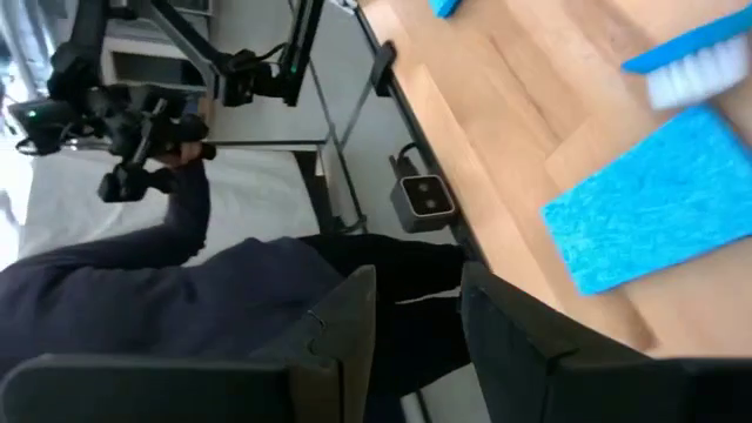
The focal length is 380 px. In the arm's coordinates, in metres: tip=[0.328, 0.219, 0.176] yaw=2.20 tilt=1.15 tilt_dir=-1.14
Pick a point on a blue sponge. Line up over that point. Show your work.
Blue sponge: at (659, 209)
Spot straight below the gripper: (703, 229)
Error right in the picture: about -0.017 m
Error up in the picture: about 0.007 m
Picture right, in the arm's axes = (cos(yaw), sin(yaw)) = (cos(2.20), sin(2.20)) = (-0.589, 0.808)
Picture up, in the arm's axes = (-sin(yaw), cos(yaw)) = (-0.808, -0.589)
Move = error right * picture right + error up * picture up = -0.017 * (-0.589, 0.808) + 0.007 * (-0.808, -0.589) = (0.004, -0.018) m
New position = tip + move = (0.328, 0.219) + (0.004, -0.018) = (0.332, 0.201) m
Length of the move = sqrt(0.004^2 + (-0.018)^2) = 0.018 m
Already lined up (within 0.02 m)? 0.018 < 0.02, so yes
